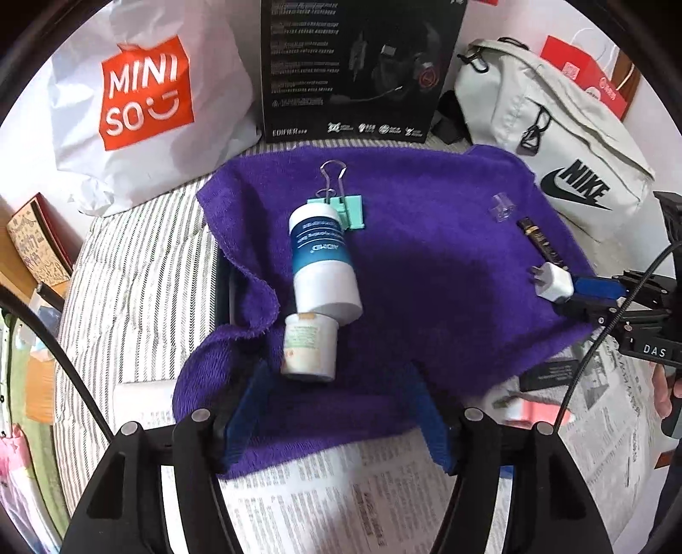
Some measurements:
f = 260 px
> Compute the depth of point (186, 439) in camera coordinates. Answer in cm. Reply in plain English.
The camera is 5.9 centimetres from point (186, 439).
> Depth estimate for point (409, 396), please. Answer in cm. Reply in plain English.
Roughly 10.3 centimetres.
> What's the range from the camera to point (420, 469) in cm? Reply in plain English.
Looks like 12.6 centimetres.
